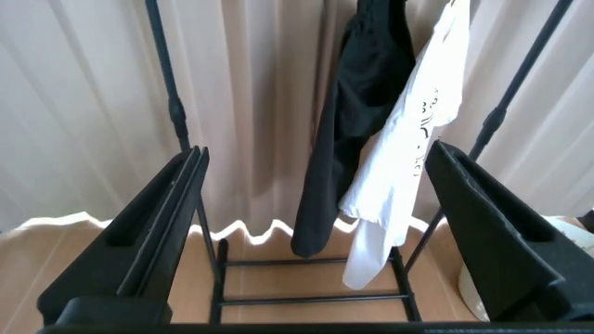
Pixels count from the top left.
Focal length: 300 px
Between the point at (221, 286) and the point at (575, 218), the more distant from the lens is the point at (575, 218).
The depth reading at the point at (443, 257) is 133 centimetres.
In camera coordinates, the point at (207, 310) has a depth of 116 centimetres.
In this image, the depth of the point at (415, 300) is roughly 118 centimetres.
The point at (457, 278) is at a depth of 126 centimetres.
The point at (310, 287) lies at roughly 123 centimetres from the camera.
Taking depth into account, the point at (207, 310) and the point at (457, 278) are 103 centimetres apart.
